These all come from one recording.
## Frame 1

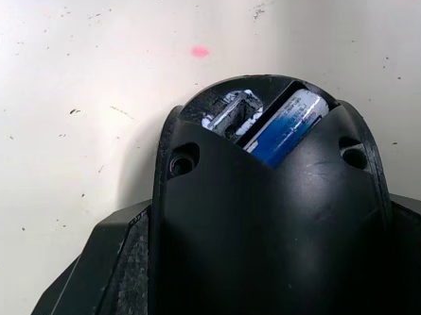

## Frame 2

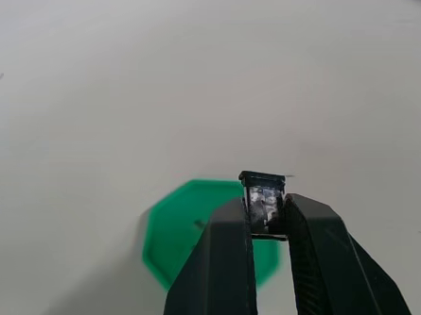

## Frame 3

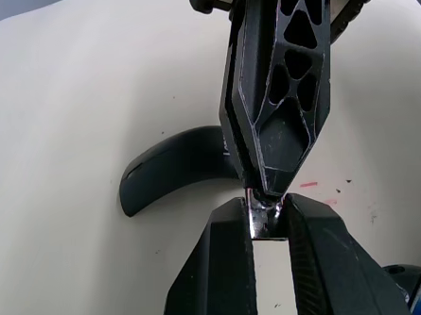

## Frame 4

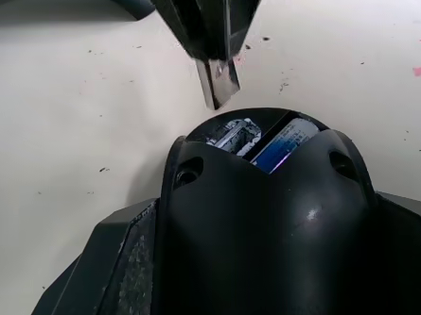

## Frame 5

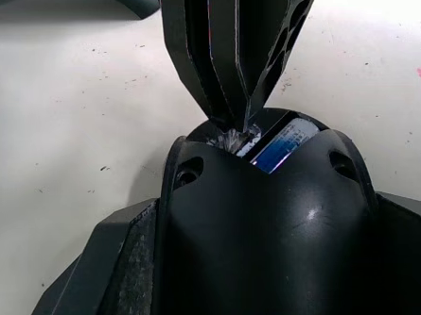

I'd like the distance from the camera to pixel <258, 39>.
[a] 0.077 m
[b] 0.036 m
[a] 0.077 m
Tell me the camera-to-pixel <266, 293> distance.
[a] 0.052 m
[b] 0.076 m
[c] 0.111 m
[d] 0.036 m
[b] 0.076 m
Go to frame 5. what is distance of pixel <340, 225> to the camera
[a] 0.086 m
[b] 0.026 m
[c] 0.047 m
[a] 0.086 m
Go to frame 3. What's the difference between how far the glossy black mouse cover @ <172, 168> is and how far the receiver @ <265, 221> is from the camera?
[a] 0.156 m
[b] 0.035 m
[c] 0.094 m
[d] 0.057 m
[a] 0.156 m
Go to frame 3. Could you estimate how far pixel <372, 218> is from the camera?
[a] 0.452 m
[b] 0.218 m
[b] 0.218 m
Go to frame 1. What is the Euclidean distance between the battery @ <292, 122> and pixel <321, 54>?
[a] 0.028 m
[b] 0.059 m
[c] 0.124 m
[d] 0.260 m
[b] 0.059 m
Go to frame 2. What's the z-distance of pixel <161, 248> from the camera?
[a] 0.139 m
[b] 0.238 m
[a] 0.139 m
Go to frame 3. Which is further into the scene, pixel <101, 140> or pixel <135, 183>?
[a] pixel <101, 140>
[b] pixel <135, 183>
[a] pixel <101, 140>
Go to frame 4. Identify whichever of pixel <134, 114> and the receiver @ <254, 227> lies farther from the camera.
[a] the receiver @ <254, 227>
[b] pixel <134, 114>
[b] pixel <134, 114>
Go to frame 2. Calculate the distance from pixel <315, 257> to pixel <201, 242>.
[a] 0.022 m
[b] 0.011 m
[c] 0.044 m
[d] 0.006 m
[a] 0.022 m
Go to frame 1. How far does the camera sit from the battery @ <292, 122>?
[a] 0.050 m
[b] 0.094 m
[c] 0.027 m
[b] 0.094 m
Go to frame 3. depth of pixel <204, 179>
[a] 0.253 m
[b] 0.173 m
[a] 0.253 m
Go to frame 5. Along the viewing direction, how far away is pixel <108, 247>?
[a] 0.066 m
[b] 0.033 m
[a] 0.066 m
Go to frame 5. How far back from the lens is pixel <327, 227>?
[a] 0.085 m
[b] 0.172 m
[a] 0.085 m
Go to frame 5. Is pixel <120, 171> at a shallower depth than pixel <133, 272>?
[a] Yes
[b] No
[b] No
